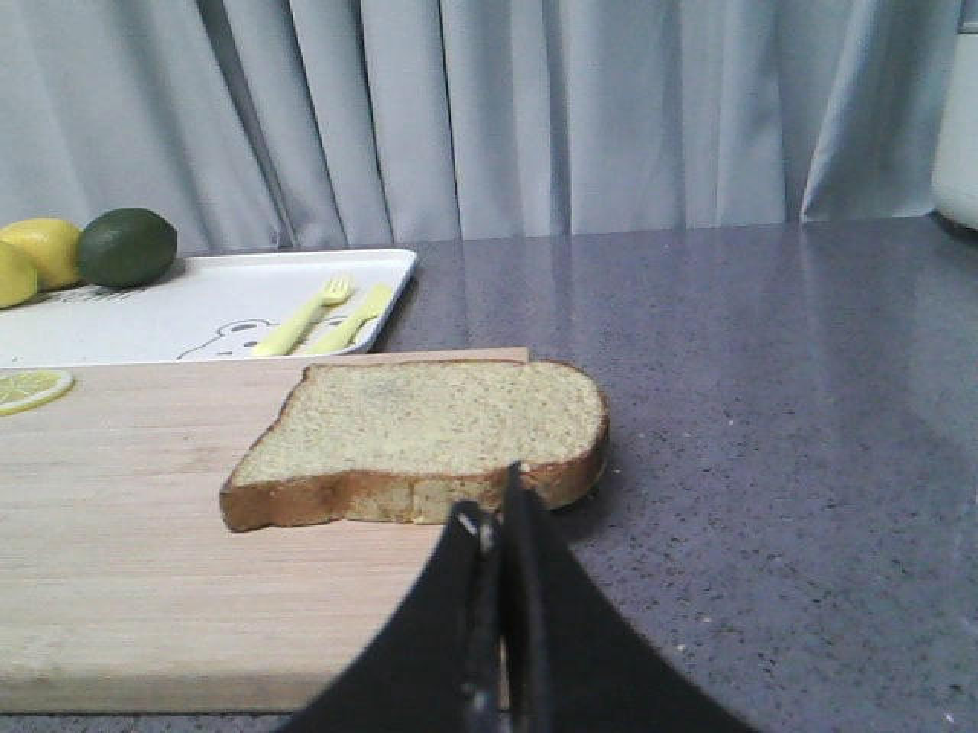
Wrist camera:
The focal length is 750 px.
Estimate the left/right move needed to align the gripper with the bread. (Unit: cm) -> left 4.8cm
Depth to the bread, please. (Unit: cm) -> 29.5cm
